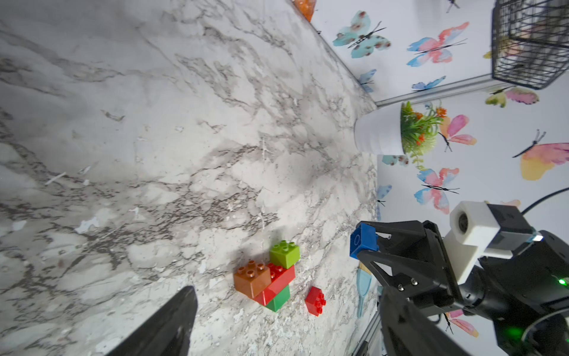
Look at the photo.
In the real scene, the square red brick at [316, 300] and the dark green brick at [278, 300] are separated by 0.13 metres, point to point.
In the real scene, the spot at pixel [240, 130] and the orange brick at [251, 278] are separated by 0.17 metres, point to point.
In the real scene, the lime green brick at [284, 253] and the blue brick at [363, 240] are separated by 0.11 metres, point to point.
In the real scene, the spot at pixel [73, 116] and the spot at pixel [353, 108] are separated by 0.55 metres, point to point.
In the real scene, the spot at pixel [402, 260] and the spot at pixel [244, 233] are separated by 0.18 metres, point to point.
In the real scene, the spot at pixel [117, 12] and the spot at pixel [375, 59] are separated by 0.55 metres, point to point.
